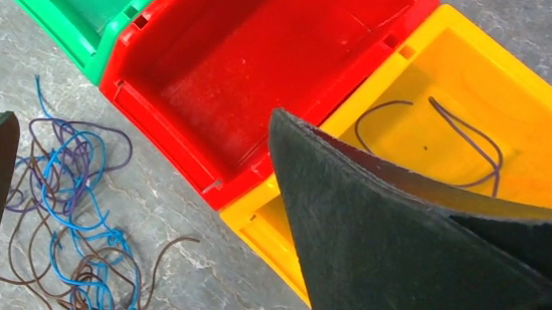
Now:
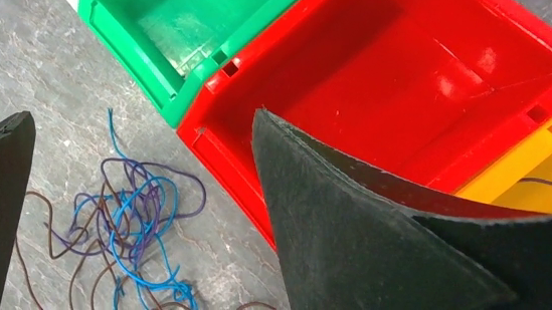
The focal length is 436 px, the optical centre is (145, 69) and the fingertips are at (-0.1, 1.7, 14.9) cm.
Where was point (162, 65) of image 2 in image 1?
[83, 28]
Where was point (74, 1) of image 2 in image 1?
out of view
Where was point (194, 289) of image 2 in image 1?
[126, 234]
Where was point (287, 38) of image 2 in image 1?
out of view
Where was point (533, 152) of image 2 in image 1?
[388, 73]
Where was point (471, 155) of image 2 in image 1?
[343, 79]
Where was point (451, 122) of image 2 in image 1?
[338, 61]
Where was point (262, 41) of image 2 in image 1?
out of view
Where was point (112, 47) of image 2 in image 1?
[34, 15]
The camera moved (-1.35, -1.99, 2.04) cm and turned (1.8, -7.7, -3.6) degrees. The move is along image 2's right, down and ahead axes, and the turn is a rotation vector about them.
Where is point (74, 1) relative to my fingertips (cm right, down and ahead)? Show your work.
Same point in image 1: out of view, so can't triangulate
Depth ≈ 33.7 cm
Right of the camera = (x - centre x) · depth / focal length = (74 - 145) · 33.7 / 436 = -5.5 cm
Down from the camera = (y - centre y) · depth / focal length = (1 - 69) · 33.7 / 436 = -5.3 cm
Offset = (right, down, depth) - fingertips = (-5.5, -5.3, 33.7) - (-0.1, 1.7, 14.9) = (-5.4, -7.0, 18.8) cm
Between the fingers? no
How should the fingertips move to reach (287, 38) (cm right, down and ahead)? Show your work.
Same point in image 1: out of view, so can't triangulate
Depth ≈ 24.6 cm
Right of the camera = (x - centre x) · depth / focal length = (287 - 145) · 24.6 / 436 = 8.0 cm
Down from the camera = (y - centre y) · depth / focal length = (38 - 69) · 24.6 / 436 = -1.7 cm
Offset = (right, down, depth) - fingertips = (8.0, -1.7, 24.6) - (-0.1, 1.7, 14.9) = (8.1, -3.4, 9.7) cm
Between the fingers? no
